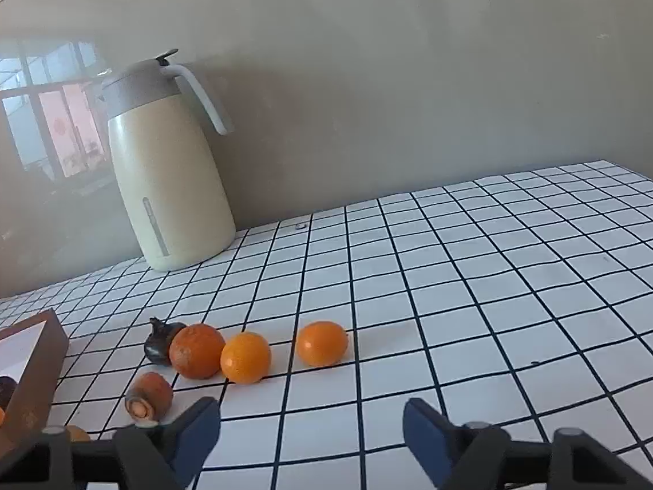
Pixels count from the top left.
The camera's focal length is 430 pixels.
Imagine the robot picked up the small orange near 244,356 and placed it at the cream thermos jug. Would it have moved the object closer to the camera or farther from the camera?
Farther
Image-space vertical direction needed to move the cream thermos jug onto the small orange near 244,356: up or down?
Down
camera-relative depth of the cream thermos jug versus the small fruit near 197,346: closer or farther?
Farther
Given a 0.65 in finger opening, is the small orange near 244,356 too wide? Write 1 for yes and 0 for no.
1
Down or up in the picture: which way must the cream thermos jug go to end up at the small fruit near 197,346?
Down
